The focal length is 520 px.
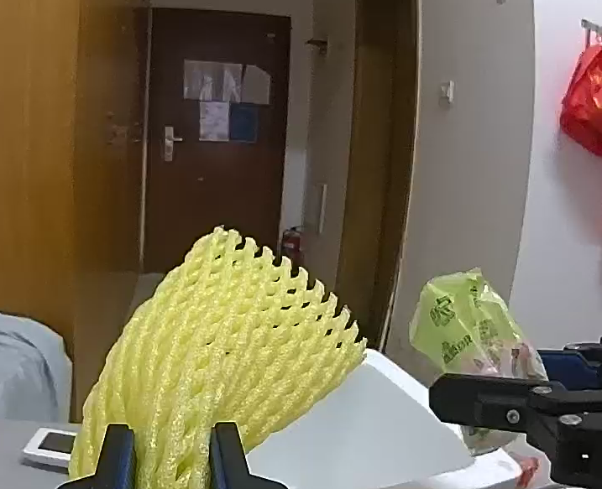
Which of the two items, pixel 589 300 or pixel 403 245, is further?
pixel 403 245

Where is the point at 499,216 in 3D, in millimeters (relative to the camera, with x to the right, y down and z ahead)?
(639, -99, 1564)

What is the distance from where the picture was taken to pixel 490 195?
1.623 meters

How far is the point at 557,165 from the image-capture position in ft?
4.701

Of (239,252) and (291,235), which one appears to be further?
(291,235)

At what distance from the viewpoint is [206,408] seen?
0.119m

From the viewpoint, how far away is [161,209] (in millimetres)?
3782

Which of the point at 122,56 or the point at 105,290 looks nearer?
the point at 105,290

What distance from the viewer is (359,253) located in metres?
3.006

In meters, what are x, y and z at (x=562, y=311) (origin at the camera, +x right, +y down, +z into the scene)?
(0.874, 0.186, 1.537)

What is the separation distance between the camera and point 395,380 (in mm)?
343

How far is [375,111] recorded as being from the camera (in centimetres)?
284.4

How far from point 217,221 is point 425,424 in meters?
3.663

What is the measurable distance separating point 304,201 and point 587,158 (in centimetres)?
266.7

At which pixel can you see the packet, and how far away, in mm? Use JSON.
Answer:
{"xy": [468, 326], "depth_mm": 201}

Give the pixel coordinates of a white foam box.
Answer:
(376, 477)

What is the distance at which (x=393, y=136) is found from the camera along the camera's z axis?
2694mm

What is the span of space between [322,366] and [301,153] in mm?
3869

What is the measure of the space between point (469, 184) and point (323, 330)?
67.66 inches
